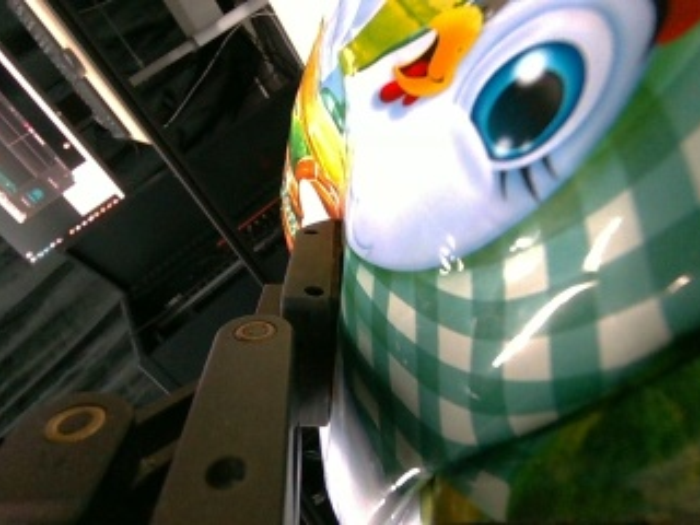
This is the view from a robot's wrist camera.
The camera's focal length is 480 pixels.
the point at 230,40-to-point at 108,318 depth gap: 0.3 metres
the point at 173,117 depth from viewpoint: 1.8 metres
nearer to lens (the point at 136,29 / the point at 88,84): The point at 88,84
the point at 25,101 or the point at 493,397 in front: The point at 493,397
